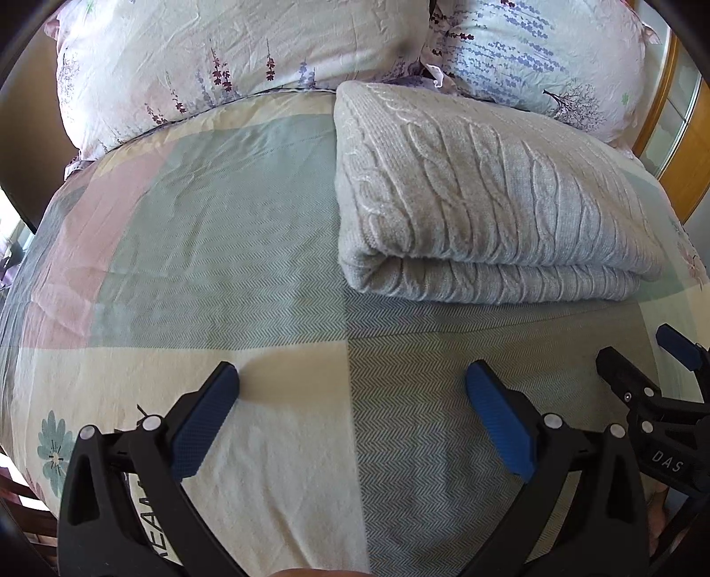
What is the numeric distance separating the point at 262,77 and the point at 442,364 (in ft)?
1.087

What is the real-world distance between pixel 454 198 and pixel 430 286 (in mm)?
39

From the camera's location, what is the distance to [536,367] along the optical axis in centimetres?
10.7

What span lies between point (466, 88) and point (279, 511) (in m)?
0.443

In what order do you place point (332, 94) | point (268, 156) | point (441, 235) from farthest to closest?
point (332, 94) > point (268, 156) > point (441, 235)

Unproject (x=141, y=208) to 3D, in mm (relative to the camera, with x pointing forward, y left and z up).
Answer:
(165, 171, 67)

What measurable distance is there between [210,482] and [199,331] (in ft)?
0.231

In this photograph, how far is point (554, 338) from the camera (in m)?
0.113

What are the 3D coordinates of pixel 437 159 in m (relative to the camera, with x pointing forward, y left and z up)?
(0.089, -0.031, 0.049)

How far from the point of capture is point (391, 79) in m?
0.259

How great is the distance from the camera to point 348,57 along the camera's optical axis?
0.717 feet

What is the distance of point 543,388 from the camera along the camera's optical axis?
10.1cm

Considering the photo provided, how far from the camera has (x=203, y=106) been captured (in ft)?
0.789

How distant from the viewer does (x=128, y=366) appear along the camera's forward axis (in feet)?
0.338

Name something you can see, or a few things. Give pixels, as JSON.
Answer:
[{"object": "beige cable-knit sweater", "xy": [488, 200]}]

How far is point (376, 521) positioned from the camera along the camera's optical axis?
76 mm

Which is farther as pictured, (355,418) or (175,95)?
(175,95)

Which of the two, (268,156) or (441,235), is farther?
(268,156)
